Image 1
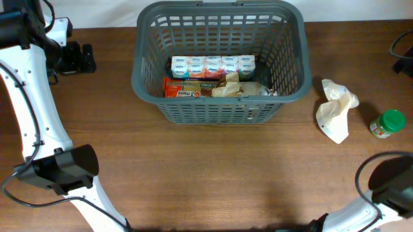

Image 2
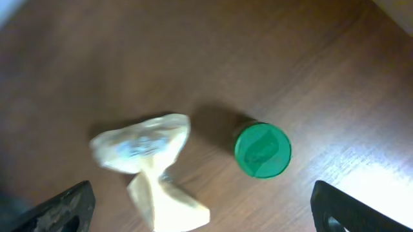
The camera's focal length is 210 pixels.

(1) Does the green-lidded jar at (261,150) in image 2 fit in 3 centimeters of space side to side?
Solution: Nope
